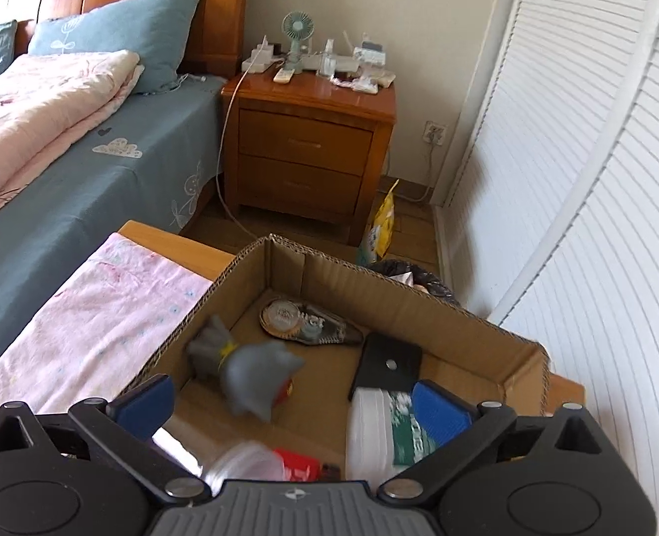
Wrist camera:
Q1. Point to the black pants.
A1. black pants not found

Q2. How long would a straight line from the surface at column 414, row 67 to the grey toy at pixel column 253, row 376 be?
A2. ~1252 mm

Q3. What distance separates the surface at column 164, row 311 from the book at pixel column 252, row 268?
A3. no book in this image

